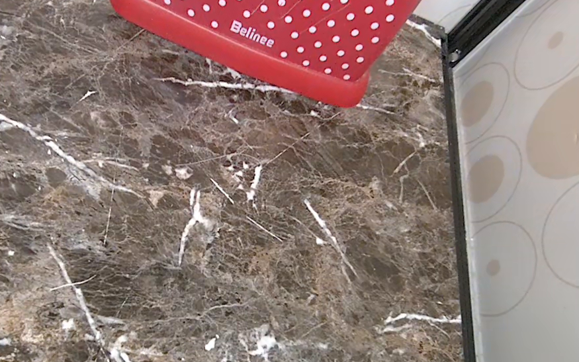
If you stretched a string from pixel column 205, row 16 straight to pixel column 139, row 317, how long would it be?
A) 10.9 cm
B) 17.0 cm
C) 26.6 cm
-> C
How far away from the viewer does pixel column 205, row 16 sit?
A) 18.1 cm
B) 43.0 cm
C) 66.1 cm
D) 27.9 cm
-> B
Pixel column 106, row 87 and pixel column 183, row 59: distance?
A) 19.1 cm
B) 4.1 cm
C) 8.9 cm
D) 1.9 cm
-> C
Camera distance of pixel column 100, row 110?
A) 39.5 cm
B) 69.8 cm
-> A
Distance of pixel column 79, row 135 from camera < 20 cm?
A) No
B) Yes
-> A
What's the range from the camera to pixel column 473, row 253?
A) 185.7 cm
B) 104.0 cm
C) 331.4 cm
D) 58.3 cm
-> D
